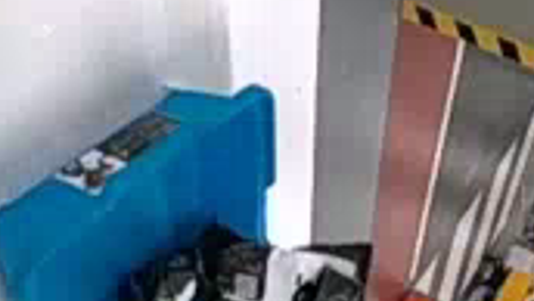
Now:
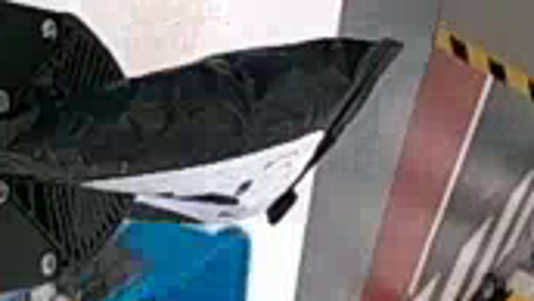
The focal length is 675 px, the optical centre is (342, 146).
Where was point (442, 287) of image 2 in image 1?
[442, 268]
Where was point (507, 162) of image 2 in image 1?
[486, 139]
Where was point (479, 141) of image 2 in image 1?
[456, 123]
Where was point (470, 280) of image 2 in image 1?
[468, 262]
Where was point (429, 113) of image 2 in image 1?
[406, 90]
